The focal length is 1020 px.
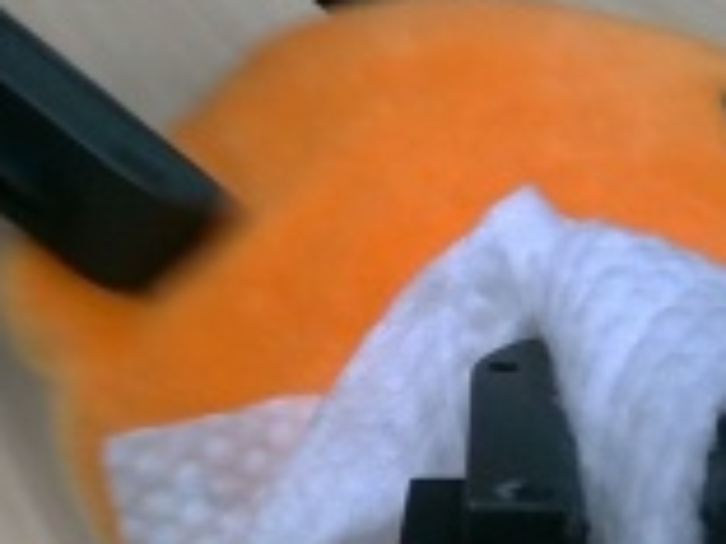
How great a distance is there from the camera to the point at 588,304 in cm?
9.0

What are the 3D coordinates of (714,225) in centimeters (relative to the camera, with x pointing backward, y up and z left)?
(-9.7, 0.5, -3.5)

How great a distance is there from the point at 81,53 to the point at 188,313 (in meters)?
0.21

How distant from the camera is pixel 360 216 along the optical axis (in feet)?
0.43

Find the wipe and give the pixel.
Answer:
(449, 402)

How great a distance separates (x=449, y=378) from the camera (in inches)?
3.81

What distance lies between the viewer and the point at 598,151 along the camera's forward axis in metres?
0.13

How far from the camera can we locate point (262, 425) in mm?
116

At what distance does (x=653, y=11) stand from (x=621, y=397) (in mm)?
291

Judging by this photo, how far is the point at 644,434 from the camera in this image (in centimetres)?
8.0

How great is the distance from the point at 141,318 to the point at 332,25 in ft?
0.17

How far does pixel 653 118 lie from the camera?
12.9cm

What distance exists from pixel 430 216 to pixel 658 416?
0.177 ft

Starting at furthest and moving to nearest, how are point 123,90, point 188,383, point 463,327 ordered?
1. point 123,90
2. point 188,383
3. point 463,327

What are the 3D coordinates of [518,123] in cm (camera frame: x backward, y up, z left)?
(-13.2, 1.9, -2.1)

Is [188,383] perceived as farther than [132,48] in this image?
No

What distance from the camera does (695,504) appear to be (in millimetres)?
77

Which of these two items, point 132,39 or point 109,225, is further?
point 132,39
